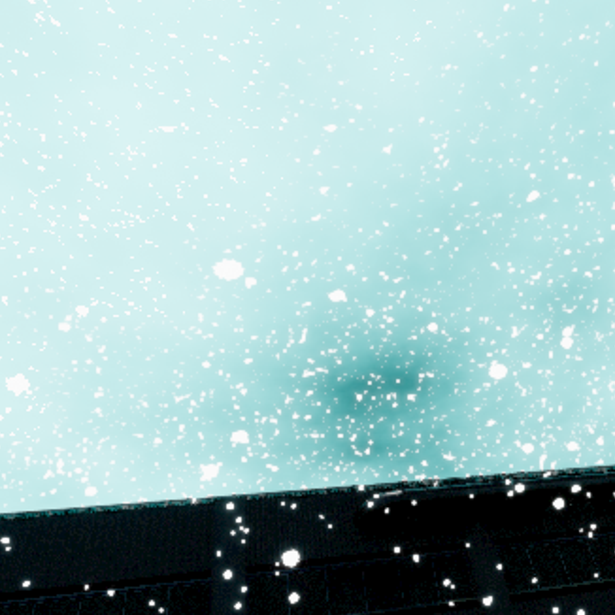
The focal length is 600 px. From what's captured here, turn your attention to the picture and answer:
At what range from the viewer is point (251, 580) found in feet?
61.6

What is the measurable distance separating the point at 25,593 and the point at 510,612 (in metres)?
14.0

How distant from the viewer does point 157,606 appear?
18254mm

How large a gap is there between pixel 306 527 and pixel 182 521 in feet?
12.7

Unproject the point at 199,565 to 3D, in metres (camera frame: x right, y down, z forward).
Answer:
(-3.04, 7.92, 18.96)

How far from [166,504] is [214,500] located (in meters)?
1.42

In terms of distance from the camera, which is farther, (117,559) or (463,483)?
(463,483)

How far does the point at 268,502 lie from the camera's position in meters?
20.4

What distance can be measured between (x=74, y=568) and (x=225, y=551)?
4.17m

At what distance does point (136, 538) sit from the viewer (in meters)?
19.5

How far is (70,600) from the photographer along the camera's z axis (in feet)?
60.3

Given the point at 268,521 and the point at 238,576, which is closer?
the point at 238,576

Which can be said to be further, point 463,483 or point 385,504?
point 463,483

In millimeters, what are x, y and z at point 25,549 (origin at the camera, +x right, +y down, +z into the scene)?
(-7885, 7217, 19280)

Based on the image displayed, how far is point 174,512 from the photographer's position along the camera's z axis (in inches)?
793

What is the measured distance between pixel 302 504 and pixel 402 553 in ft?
12.1

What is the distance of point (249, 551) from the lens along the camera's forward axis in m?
19.3

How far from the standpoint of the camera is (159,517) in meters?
20.0

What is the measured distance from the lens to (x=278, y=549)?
63.3 feet

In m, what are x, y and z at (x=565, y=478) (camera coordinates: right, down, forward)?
(9.13, 6.20, 19.83)

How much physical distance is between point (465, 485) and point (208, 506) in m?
8.41
